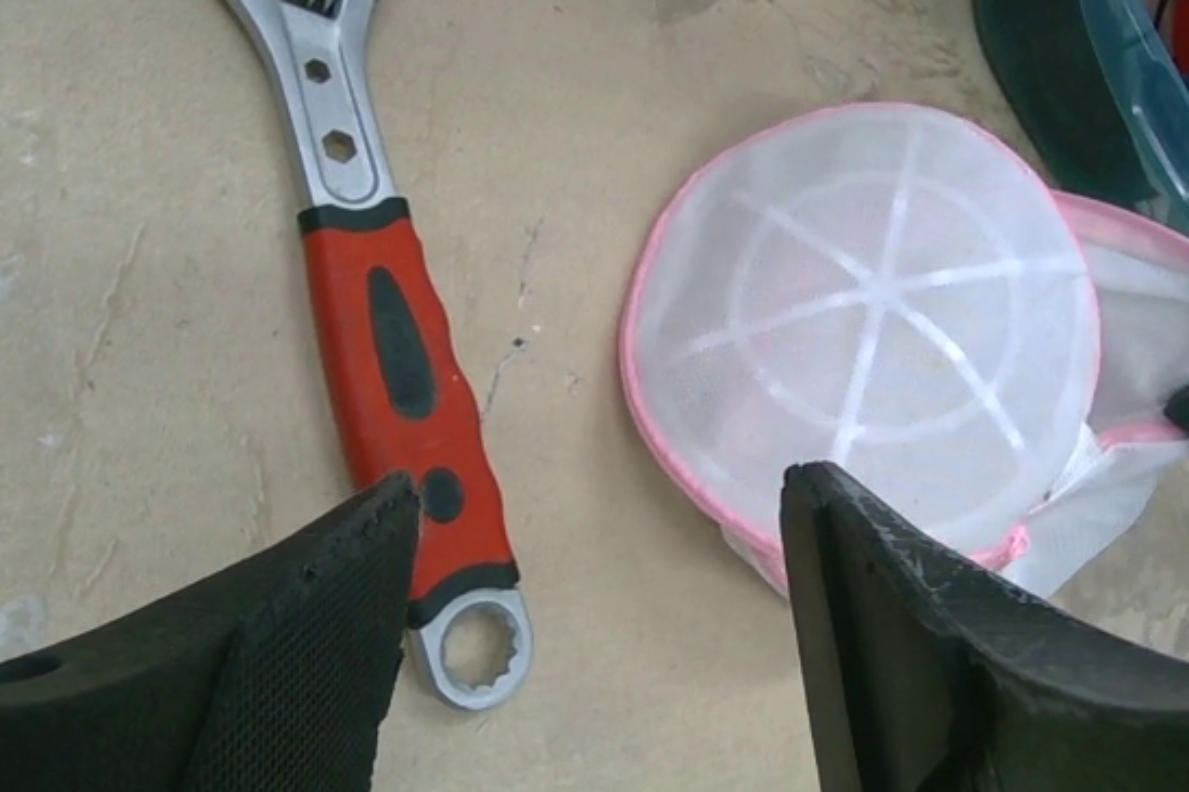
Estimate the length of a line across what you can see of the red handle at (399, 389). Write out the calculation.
Actual size: about 10.2 cm
Edge pixels: (353, 211), (454, 597)
Apparent size = sqrt((454 - 353)^2 + (597 - 211)^2) = 399 px
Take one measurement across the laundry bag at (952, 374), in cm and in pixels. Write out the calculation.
Actual size: about 18.4 cm
Edge pixels: (732, 147), (1112, 538)
Apparent size = sqrt((1112 - 732)^2 + (538 - 147)^2) = 545 px
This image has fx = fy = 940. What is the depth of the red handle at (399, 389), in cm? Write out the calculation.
Depth = focal length * actual size / apparent size = 940 * 10.2 / 399 = 24.0 cm
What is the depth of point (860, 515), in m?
0.12
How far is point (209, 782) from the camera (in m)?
0.08
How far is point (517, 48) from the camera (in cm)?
29.7
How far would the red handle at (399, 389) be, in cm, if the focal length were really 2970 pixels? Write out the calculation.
Depth = focal length * actual size / apparent size = 2970 * 10.2 / 399 = 75.9 cm
